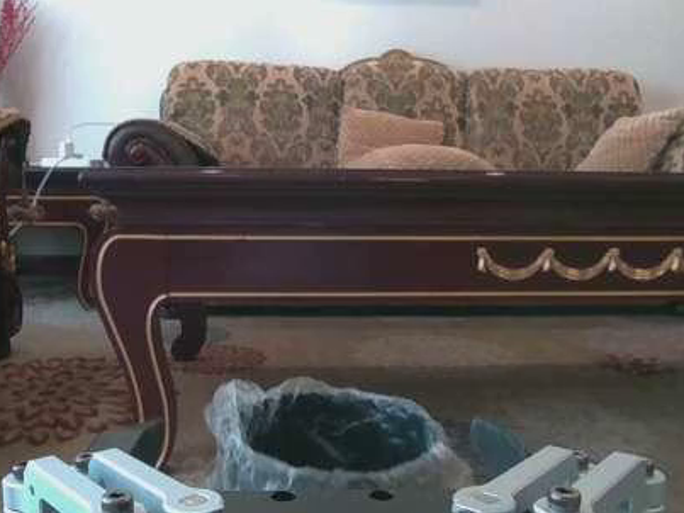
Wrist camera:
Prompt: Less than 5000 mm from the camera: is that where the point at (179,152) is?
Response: yes

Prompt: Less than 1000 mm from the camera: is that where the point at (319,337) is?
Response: no

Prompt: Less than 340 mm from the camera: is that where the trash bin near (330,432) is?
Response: no

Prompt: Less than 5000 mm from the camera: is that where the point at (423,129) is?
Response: yes

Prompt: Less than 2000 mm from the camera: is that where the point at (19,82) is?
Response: no

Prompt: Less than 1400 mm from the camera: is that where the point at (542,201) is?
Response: yes

